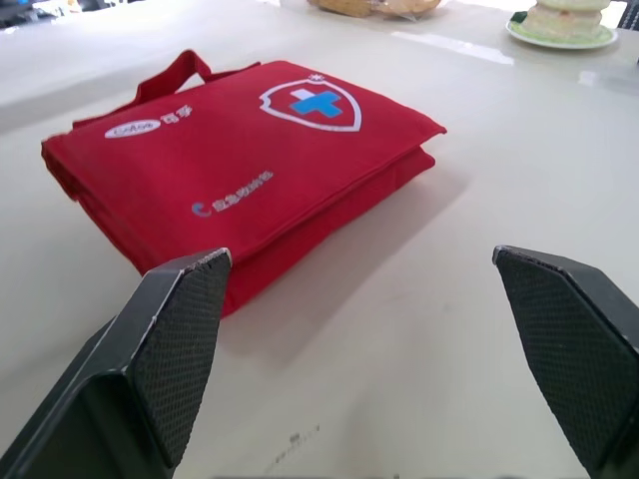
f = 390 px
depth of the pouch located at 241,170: 19.6cm
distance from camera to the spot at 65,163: 20.0cm
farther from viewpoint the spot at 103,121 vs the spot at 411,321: The spot at 103,121
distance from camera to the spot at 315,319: 17.7cm
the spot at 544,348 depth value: 8.0cm
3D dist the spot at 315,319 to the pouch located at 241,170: 8.3cm
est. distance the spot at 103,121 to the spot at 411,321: 20.3cm
